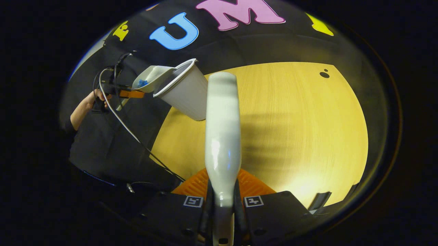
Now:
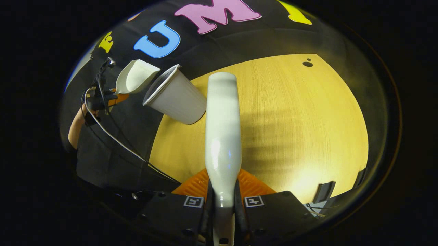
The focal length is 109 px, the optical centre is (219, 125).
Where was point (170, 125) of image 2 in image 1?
[176, 117]
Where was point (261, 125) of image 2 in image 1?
[271, 128]
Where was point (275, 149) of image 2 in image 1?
[282, 155]
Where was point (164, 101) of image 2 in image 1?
[176, 94]
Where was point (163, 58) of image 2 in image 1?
[179, 50]
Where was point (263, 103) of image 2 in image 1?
[277, 107]
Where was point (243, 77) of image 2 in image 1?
[258, 79]
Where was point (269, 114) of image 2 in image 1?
[281, 120]
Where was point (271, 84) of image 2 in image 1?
[286, 89]
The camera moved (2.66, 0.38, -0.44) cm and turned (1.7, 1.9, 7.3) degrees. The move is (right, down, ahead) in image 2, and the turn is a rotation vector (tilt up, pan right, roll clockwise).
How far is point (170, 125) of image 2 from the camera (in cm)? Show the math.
In image 1: (176, 117)
Lens distortion: small
With the camera's turn undone = (176, 117) rotated by (-1.7, -1.9, -7.3) degrees = (171, 126)
Parallax in x = 171 - 170 = 1 px, too small to triangulate
Estimated depth ≈ 62.0 cm
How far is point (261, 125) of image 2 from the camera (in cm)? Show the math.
In image 1: (271, 128)
Lens distortion: small
With the camera's turn undone = (271, 128) rotated by (-1.7, -1.9, -7.3) degrees = (267, 125)
Parallax in x = 267 - 261 = 6 px, too small to triangulate
Estimated depth ≈ 33.4 cm
